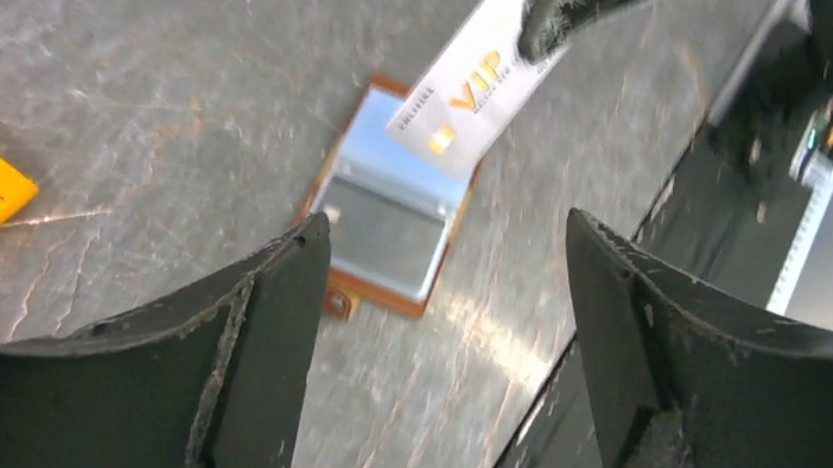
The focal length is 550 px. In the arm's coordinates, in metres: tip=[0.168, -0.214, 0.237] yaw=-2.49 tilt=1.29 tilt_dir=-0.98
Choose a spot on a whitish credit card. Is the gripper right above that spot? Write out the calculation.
Whitish credit card: at (478, 84)
Going straight down, the gripper lands at: (380, 326)
Gap right in the image ≈ 0.018 m
Gap up in the image ≈ 0.065 m
Image right, in the arm's axes = (cos(yaw), sin(yaw)) = (cos(-2.49), sin(-2.49)) = (-0.795, -0.606)
Image up, in the arm's axes = (-sin(yaw), cos(yaw)) = (0.606, -0.795)
Move = gap right × image right + gap up × image up = 0.018 × (-0.795, -0.606) + 0.065 × (0.606, -0.795) = (0.025, -0.063) m
Target = tip + move = (0.168, -0.214) + (0.025, -0.063) = (0.193, -0.277) m
Distance to move = √(0.025² + (-0.063)²) = 0.068 m
Lined up (within 0.02 m)? 0.068 ≥ 0.02, so no
